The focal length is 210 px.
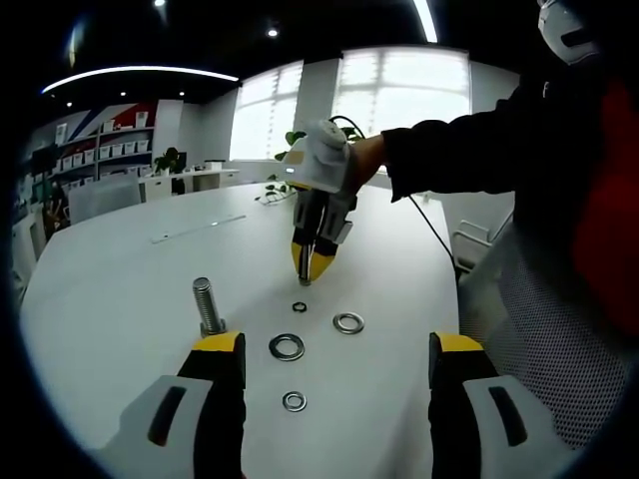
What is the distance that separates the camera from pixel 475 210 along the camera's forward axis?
6.120ft

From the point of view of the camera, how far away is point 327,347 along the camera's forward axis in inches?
7.79

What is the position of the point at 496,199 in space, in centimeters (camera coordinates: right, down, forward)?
(176.1, -47.4, 169.8)

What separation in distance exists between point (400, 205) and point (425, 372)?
3.456 ft

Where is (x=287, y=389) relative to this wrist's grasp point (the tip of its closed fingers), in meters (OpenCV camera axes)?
(-0.040, 0.065, 0.029)

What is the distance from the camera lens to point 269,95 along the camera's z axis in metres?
3.117

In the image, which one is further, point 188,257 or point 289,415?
point 188,257

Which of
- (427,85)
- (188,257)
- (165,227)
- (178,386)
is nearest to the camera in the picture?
(178,386)

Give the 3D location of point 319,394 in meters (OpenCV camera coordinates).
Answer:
(-0.009, 0.127, 0.145)

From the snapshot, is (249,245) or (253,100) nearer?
(249,245)

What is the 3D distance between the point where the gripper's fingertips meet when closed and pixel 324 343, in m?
0.099

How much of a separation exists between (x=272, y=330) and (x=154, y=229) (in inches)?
19.54

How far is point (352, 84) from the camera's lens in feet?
7.455

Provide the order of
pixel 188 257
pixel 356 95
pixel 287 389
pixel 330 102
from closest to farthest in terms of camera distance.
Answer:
pixel 287 389 → pixel 188 257 → pixel 356 95 → pixel 330 102

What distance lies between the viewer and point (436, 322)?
0.244 meters

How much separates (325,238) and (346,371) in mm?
160

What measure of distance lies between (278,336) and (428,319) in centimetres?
19.3

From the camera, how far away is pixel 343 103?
2426mm

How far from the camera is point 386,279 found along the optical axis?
0.344 metres

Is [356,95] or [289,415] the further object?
[356,95]

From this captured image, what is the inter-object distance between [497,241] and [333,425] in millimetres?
364

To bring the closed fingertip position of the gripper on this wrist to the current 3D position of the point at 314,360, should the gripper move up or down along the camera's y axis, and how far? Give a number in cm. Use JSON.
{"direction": "down", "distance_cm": 5.4}

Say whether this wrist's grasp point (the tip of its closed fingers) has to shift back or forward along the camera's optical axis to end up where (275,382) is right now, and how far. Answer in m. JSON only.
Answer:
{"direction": "forward", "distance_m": 0.034}

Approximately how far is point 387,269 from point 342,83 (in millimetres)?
3015

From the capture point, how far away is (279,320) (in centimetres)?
22.7

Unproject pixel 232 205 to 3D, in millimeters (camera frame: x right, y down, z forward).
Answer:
(-377, -148, 737)

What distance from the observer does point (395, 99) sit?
2.072m
